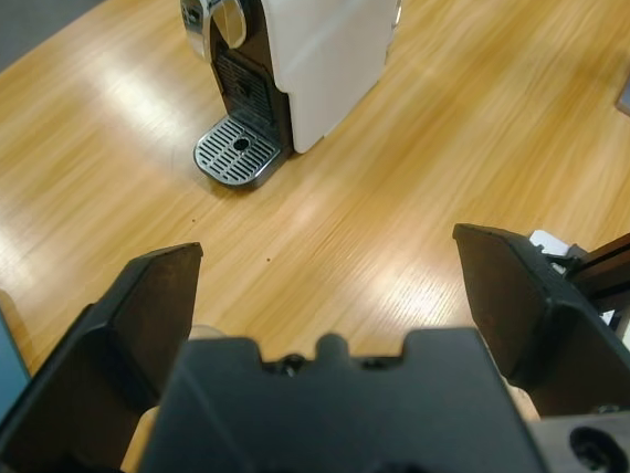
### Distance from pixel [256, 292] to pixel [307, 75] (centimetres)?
21.6 centimeters

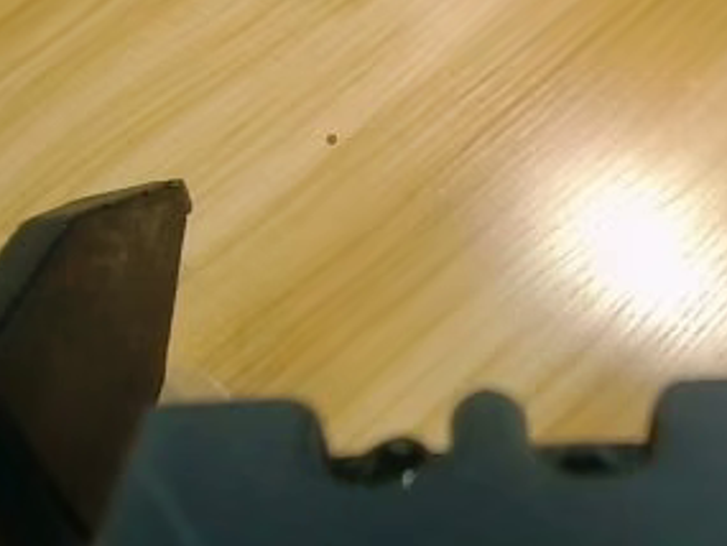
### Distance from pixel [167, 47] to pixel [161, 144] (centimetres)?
3.6 centimeters

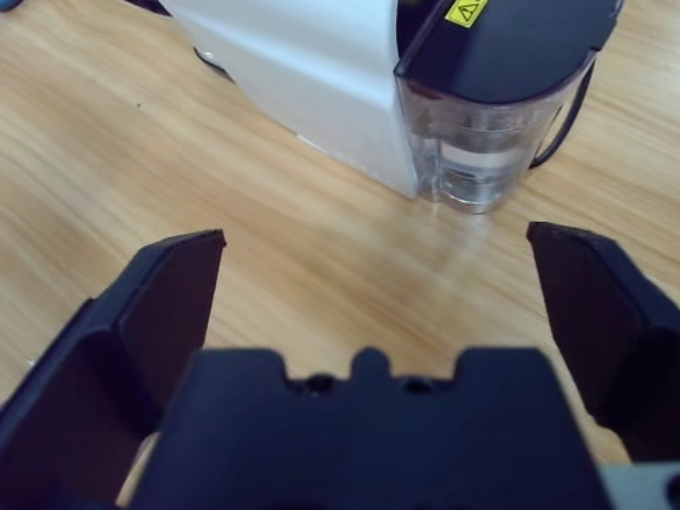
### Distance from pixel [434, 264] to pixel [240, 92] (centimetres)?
25.1 centimeters

